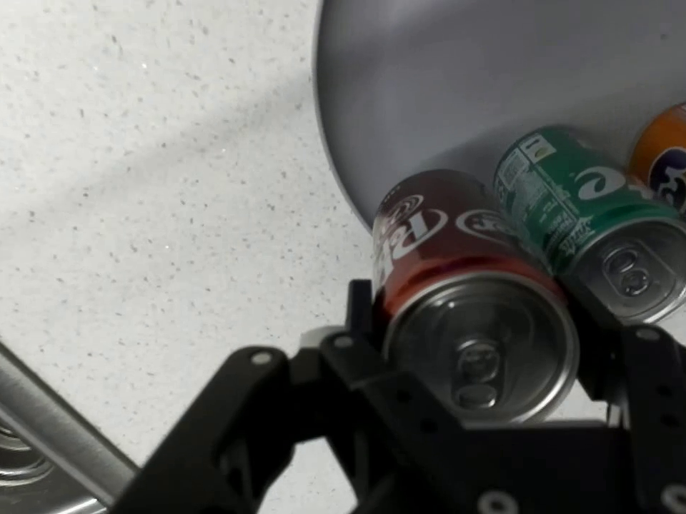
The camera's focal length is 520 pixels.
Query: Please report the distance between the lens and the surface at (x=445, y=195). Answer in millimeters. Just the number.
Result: 179
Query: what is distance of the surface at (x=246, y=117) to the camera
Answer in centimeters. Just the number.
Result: 26.3
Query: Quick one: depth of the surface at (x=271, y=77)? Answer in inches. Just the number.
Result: 10.0
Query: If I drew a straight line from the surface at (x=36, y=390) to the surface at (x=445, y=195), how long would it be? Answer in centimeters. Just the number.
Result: 30.1
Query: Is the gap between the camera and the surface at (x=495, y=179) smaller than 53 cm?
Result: Yep
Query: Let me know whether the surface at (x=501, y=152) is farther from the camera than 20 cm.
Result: Yep
